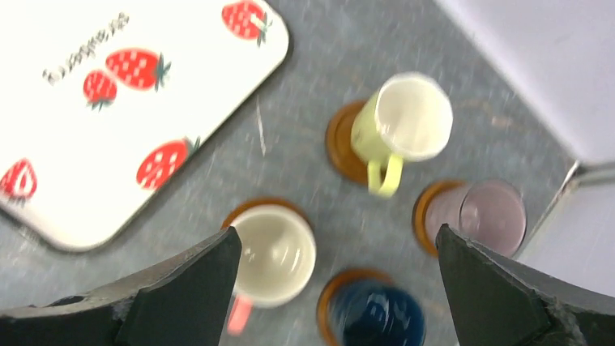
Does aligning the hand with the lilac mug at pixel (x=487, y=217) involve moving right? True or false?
True

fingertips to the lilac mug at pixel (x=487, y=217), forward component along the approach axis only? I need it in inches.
6.8 inches

